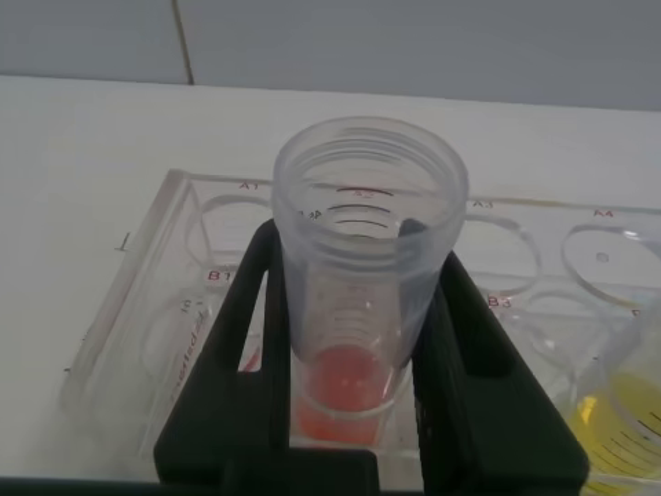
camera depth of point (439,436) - 0.081 metres
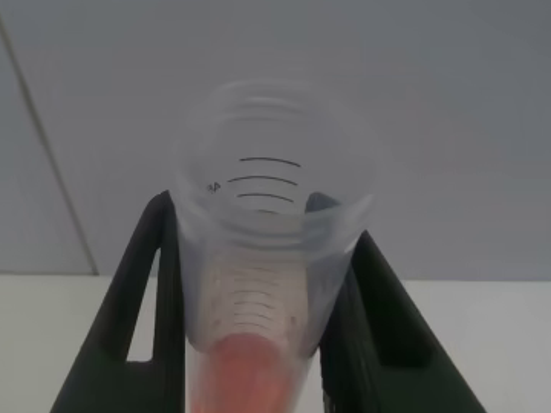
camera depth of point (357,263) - 0.104 metres
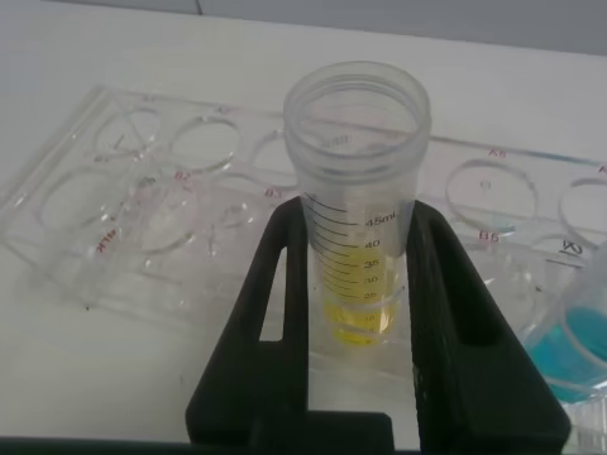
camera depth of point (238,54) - 0.317 metres
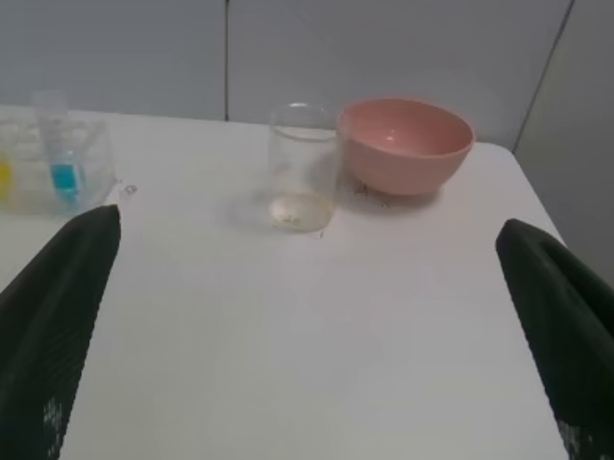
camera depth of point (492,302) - 0.464 metres
